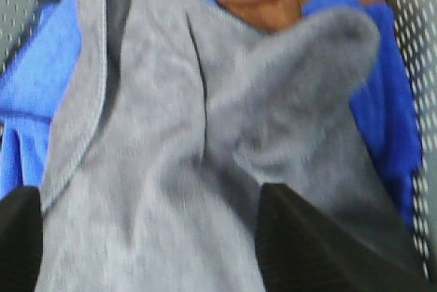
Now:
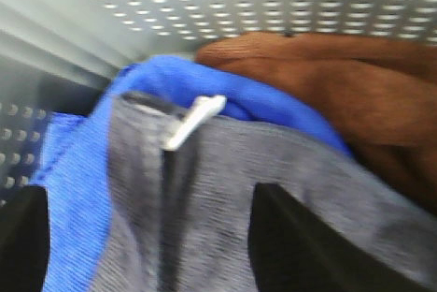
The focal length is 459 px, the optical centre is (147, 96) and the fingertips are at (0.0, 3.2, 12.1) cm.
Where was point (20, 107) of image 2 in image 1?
out of view
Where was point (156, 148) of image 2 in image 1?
out of view
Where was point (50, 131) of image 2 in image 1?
[42, 15]
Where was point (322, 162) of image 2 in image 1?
[199, 6]
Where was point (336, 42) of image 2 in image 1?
out of view
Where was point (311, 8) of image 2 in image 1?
out of view
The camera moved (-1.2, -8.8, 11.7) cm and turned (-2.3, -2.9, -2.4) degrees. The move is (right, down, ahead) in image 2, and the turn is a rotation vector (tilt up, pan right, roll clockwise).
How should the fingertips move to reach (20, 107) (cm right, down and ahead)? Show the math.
Match in image 1: out of view, so can't triangulate
Depth ≈ 18.9 cm
Right of the camera = (x - centre x) · depth / focal length = (20 - 147) · 18.9 / 459 = -5.2 cm
Down from the camera = (y - centre y) · depth / focal length = (107 - 96) · 18.9 / 459 = 0.5 cm
From the fingertips = (right, down, depth) - fingertips = (-5.2, 0.5, 18.9) - (0.0, 3.2, 12.1) = (-5.2, -2.7, 6.8) cm
Between the fingers? no
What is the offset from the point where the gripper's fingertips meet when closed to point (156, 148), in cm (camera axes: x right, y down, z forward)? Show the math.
Match in image 1: out of view, so can't triangulate
Depth ≈ 14.8 cm
Right of the camera = (x - centre x) · depth / focal length = (156 - 147) · 14.8 / 459 = 0.3 cm
Down from the camera = (y - centre y) · depth / focal length = (148 - 96) · 14.8 / 459 = 1.7 cm
From the fingertips = (right, down, depth) - fingertips = (0.3, 1.7, 14.8) - (0.0, 3.2, 12.1) = (0.3, -1.5, 2.7) cm
Between the fingers? no
